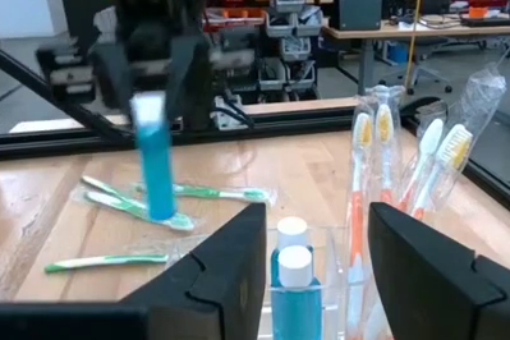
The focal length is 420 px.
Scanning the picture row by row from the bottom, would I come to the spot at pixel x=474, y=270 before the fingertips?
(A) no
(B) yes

B

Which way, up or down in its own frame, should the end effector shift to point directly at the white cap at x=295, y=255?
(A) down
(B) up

A

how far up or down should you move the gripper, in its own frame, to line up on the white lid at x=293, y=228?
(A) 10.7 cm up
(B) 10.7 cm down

B

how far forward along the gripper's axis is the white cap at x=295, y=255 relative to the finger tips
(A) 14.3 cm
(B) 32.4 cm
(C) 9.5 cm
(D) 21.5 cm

A

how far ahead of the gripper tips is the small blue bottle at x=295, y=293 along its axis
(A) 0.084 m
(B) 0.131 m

B

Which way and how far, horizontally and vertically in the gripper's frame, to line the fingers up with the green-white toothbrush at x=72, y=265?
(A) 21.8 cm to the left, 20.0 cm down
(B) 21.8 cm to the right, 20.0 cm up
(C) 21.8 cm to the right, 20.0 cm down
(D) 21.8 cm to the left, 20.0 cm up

A

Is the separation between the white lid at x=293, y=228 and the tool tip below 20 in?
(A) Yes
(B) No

A

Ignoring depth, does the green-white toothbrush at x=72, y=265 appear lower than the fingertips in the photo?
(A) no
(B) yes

B

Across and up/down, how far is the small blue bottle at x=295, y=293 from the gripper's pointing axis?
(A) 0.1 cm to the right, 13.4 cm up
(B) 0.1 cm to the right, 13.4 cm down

B

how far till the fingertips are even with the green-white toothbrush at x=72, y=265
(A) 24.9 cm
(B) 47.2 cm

A

